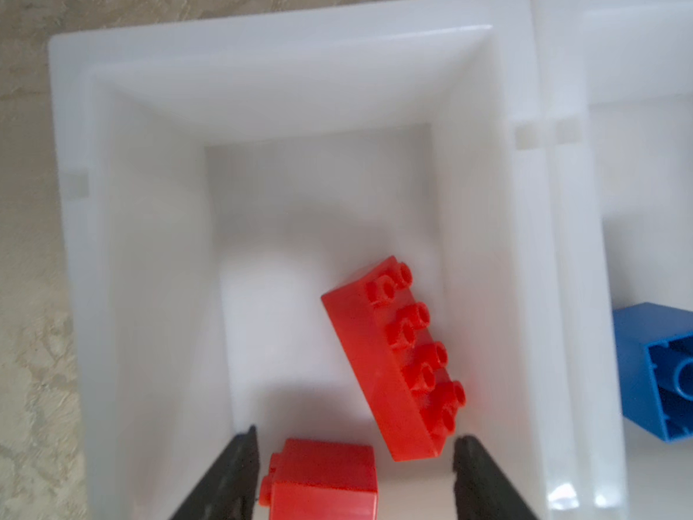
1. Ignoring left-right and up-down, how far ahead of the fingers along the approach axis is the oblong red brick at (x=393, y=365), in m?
0.036
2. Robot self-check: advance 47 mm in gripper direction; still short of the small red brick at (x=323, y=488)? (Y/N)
N
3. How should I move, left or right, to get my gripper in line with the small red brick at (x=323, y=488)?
left
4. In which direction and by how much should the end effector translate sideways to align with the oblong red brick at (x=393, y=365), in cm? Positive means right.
1.2
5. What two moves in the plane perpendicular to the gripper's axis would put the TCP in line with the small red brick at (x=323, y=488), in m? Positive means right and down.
-0.012, 0.047
